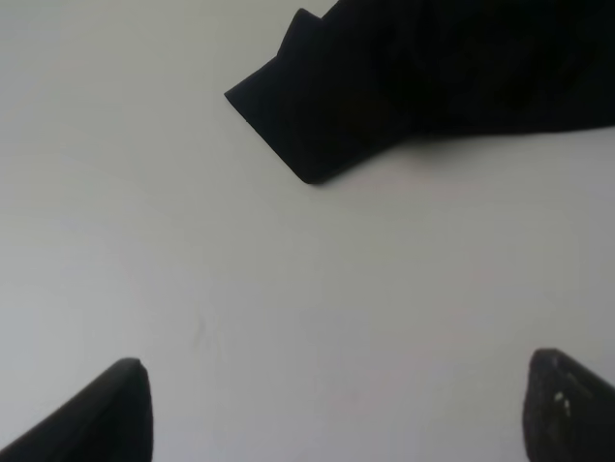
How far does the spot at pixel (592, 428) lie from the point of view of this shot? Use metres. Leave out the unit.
0.095
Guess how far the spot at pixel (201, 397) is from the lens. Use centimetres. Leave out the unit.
36.4
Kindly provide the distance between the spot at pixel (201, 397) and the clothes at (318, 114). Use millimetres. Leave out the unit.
205
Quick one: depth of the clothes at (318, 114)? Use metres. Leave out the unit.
0.415
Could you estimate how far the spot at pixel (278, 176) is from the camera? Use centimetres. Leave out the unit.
41.1
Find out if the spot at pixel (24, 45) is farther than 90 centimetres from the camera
no
